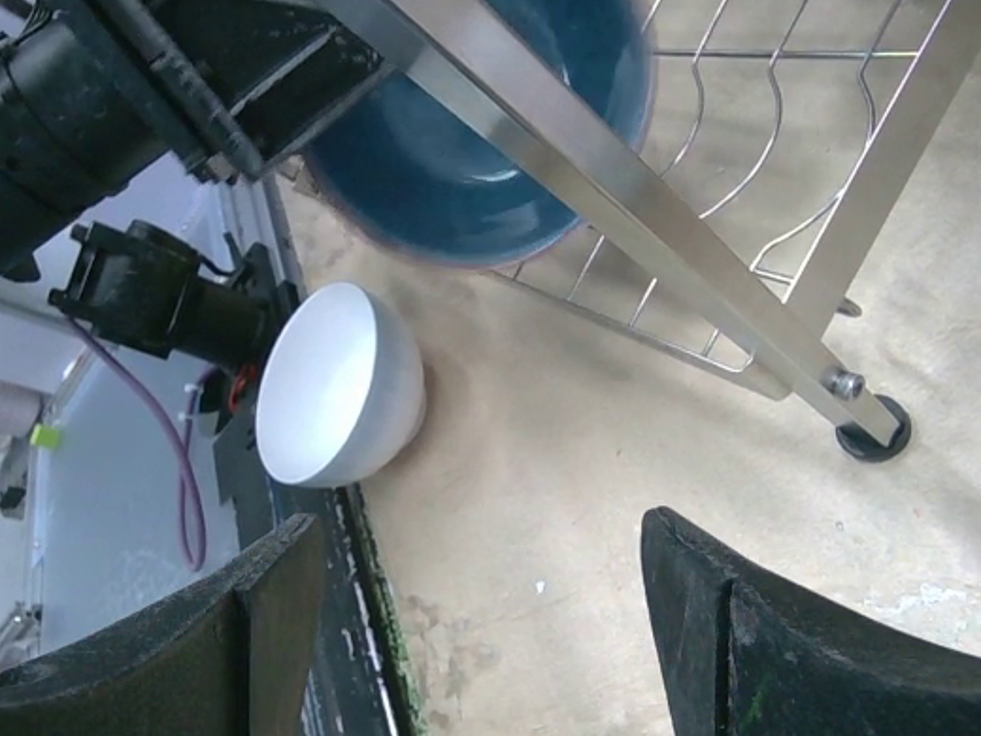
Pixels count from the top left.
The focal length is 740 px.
Robot, how far forward along the gripper's axis is the blue bowl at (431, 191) from your fingertips? Round it.
~18 centimeters
Distance between end-effector fingertips and the rack bar at (440, 34)? Round it.
~9 centimeters
am I lined up on the blue bowl to within 2.2 centimeters
no
